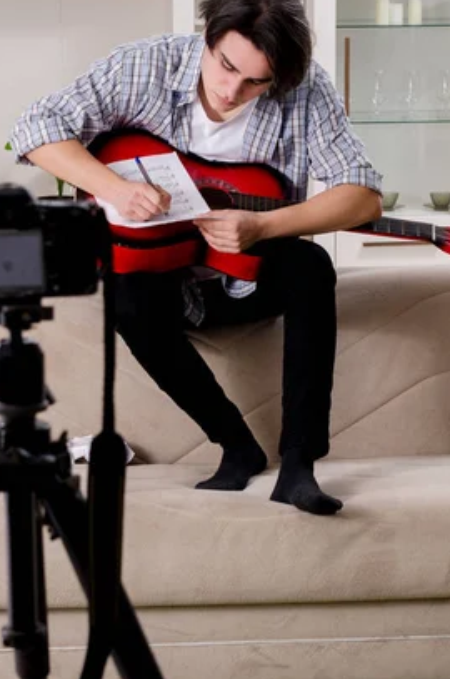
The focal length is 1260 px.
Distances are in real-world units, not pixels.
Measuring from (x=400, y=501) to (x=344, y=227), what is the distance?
22.7 inches

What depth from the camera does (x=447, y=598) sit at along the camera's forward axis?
2.12m

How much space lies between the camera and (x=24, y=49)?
4.69 metres

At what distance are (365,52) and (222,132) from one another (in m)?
2.15

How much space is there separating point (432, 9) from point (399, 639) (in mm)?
2870

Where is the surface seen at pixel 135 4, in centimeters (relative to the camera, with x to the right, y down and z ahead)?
(-33, -125, 468)

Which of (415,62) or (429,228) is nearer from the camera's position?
(429,228)

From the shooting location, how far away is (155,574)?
6.73ft

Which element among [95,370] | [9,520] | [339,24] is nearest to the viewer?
[9,520]

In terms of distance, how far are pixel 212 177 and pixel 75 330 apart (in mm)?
424

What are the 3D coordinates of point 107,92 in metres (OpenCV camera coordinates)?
(-0.22, -0.47, 2.37)

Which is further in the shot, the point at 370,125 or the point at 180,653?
the point at 370,125

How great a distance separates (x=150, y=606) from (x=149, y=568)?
0.07 m

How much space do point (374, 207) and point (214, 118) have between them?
0.35 meters

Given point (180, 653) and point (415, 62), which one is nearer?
point (180, 653)

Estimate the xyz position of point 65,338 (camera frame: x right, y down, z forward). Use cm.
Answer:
(-32, 0, 251)

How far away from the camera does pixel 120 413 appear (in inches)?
99.1

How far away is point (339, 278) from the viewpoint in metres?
2.65

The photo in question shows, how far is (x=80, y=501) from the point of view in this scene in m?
1.12

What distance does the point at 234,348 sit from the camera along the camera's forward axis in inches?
100

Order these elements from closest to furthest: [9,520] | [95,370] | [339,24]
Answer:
1. [9,520]
2. [95,370]
3. [339,24]

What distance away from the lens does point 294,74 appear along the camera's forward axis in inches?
89.4

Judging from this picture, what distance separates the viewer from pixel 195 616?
209 centimetres
